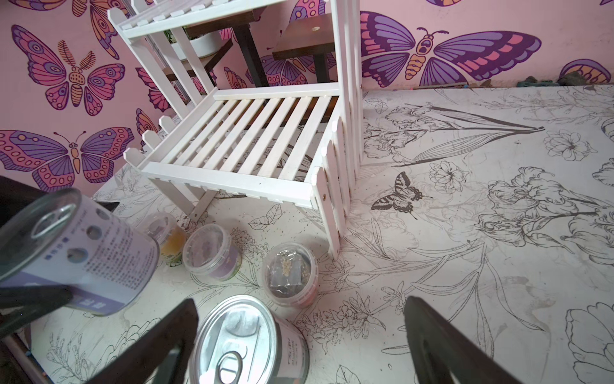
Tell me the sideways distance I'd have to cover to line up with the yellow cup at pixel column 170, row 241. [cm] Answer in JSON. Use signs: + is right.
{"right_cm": -21.8}

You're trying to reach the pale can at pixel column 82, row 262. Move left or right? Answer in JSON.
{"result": "left"}

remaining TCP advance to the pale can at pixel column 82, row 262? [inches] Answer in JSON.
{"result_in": 2.3}

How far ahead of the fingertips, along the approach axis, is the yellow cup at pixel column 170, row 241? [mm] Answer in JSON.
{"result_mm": 218}

